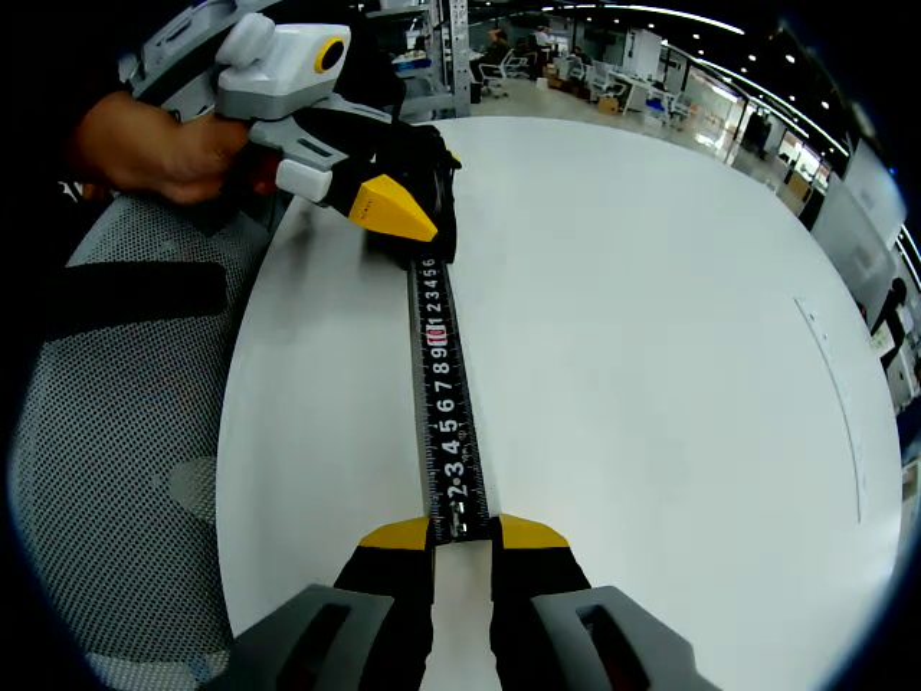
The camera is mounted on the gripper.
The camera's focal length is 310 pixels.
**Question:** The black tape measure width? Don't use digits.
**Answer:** Two centimetres.

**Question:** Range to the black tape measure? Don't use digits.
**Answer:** Eleven centimetres.

